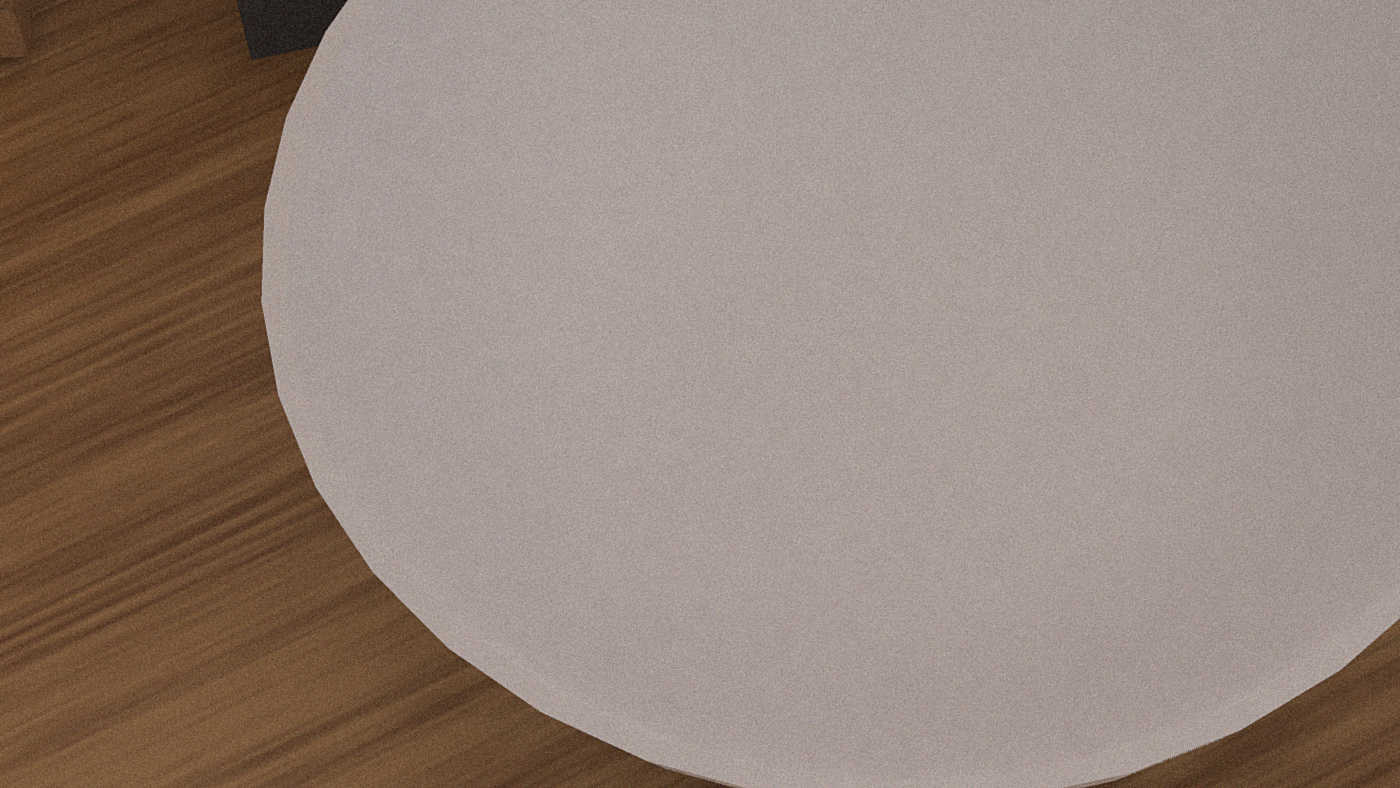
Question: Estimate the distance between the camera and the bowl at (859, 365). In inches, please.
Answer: 21.2

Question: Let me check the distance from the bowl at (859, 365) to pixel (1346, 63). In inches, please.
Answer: 2.9

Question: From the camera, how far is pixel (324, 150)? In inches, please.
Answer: 20.3

